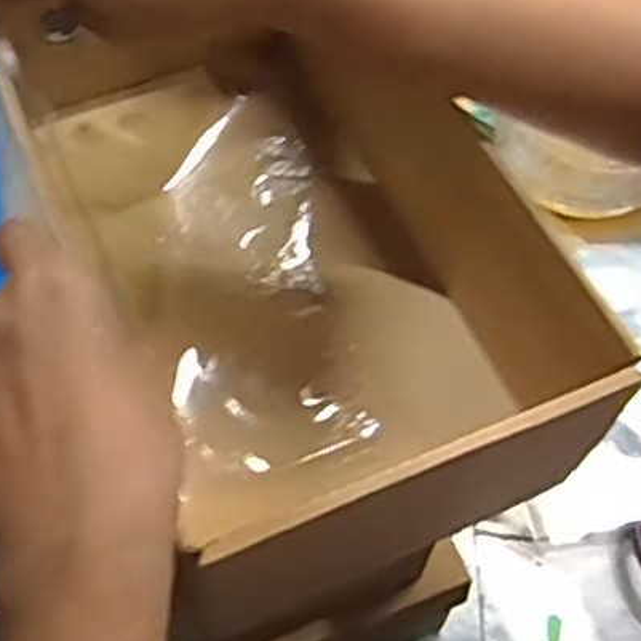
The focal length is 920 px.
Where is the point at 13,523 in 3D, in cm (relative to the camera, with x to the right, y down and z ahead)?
(-7.7, 5.1, 23.4)

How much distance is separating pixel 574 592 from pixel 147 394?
0.439m

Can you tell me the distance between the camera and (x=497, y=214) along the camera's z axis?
15.10 inches

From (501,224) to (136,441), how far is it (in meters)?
0.196

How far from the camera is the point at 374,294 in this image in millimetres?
461

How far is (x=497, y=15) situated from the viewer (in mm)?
339

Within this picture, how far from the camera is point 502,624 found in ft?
1.979

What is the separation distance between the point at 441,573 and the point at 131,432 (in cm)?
30.0

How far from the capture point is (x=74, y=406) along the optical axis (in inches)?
9.57

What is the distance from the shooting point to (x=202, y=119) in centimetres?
51.4

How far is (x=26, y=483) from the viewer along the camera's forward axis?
0.772 feet

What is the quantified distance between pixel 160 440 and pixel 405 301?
22.6 centimetres

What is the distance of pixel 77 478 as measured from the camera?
9.29 inches

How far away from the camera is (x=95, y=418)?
244mm

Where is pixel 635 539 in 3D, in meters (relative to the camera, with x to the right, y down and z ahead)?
(0.204, 0.141, 0.616)

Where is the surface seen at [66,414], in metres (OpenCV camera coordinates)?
(-0.067, 0.024, 0.242)
